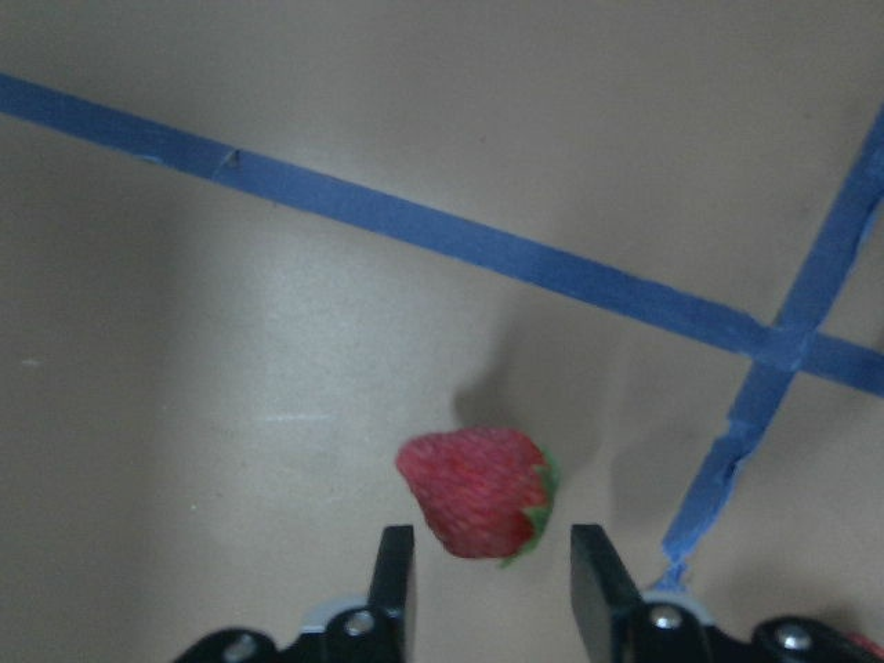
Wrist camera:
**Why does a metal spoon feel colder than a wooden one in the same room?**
Metal conducts heat away from your hand faster than wood does.

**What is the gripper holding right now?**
Nothing that can be seen

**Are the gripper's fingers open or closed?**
Open

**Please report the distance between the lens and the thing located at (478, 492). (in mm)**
approximately 143 millimetres

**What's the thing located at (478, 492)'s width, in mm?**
approximately 33 millimetres

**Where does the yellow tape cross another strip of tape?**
The tape is blue, not yellow, and its strips cross on the right side of the photo.

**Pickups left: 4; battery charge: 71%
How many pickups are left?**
4 pickups

